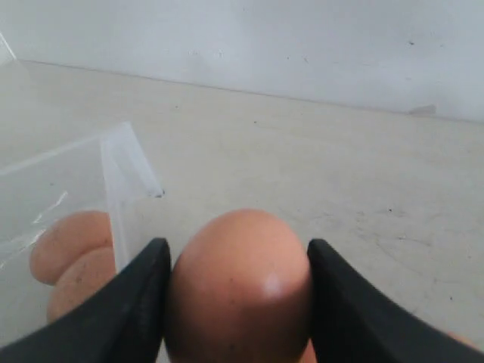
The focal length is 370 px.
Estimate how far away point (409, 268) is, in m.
0.222
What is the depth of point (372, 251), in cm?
23.7
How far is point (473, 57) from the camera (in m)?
0.282
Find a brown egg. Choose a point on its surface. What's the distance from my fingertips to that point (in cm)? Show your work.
Where the fingertips would meet: pixel (239, 265), depth ≈ 12.0 cm
Brown egg: pixel (239, 300), depth ≈ 8.9 cm
Ahead = object depth - fingertip depth = 8.9 - 12.0 = -3.1 cm
Right of the fingertips ≈ 0.0 cm
Down from the fingertips ≈ 0.0 cm
Distance = √(ahead² + right² + down²) = √((-3.1)² + 0.0² + 0.0²) = 3.1 cm
